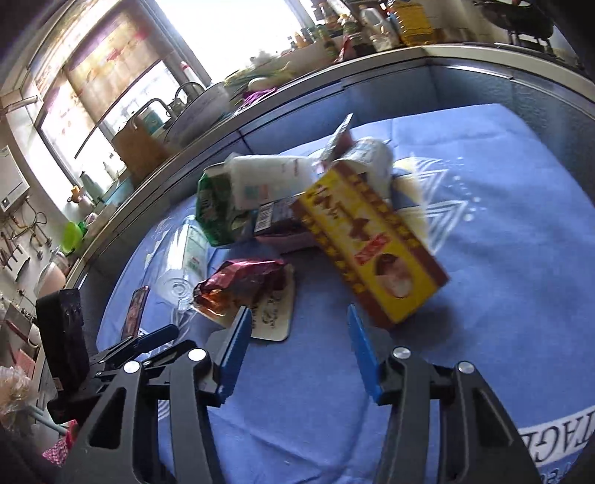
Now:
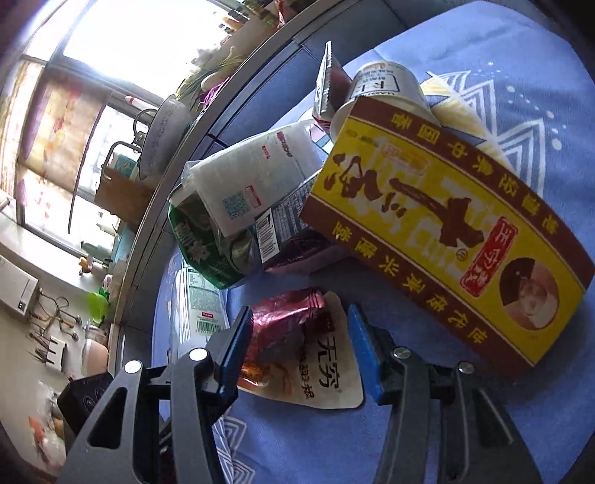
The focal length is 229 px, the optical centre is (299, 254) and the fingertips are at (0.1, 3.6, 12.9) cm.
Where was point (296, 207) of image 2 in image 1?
[288, 206]
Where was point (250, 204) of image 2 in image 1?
[260, 196]
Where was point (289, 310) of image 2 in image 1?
[261, 261]
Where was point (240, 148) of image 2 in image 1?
[268, 159]
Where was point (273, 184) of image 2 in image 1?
[279, 189]
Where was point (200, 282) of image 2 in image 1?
[196, 238]
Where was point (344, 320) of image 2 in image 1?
[292, 285]
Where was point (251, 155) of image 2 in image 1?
[274, 166]
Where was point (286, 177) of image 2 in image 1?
[289, 188]
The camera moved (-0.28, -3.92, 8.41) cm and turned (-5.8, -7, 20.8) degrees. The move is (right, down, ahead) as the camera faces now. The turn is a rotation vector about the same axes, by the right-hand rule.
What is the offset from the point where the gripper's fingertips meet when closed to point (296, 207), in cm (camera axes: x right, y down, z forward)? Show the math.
Match in image 1: (288, 206)
Lens distortion: small
Without the rotation = (288, 206) rotated by (5.8, 7, -20.8) degrees = (295, 184)
Disparity in y = 184 - 207 = -23 px
Pixels from centre = 184 - 254 = -70 px
Depth = (focal length × move down - pixels from centre × move ahead) / disparity = (229 × (-3.92) - (-70) × 8.41) / (-23) = (-897.68 - (-588.7)) / (-23) = -308.98 / (-23) = 13.4 cm
Right of the camera = (x - centre x) × depth / focal length = (296 - 299) × 13.4 / 229 = -0.2 cm
Down from the camera = (y - centre y) × depth / focal length = (207 - 254) × 13.4 / 229 = -2.8 cm
Offset = (right, down, depth) - fingertips = (-0.2, -2.8, 13.4) - (0.1, 3.6, 12.9) = (-0.3, -6.4, 0.5) cm
Would the fingertips close on that exact spot? no
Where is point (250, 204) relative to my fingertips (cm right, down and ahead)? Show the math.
Match in image 1: (260, 196)
Lens distortion: small
Without the rotation = (260, 196) rotated by (5.8, 7, -20.8) degrees = (265, 185)
Disparity in y = 185 - 204 = -19 px
Pixels from centre = 185 - 254 = -69 px
Depth = (focal length × move down - pixels from centre × move ahead) / disparity = (229 × (-3.92) - (-69) × 8.41) / (-19) = (-897.68 - (-580.29)) / (-19) = -317.39 / (-19) = 16.7 cm
Right of the camera = (x - centre x) × depth / focal length = (250 - 299) × 16.7 / 229 = -3.6 cm
Down from the camera = (y - centre y) × depth / focal length = (204 - 254) × 16.7 / 229 = -3.6 cm
Offset = (right, down, depth) - fingertips = (-3.6, -3.6, 16.7) - (0.1, 3.6, 12.9) = (-3.7, -7.2, 3.8) cm
Would the fingertips close on that exact spot? no
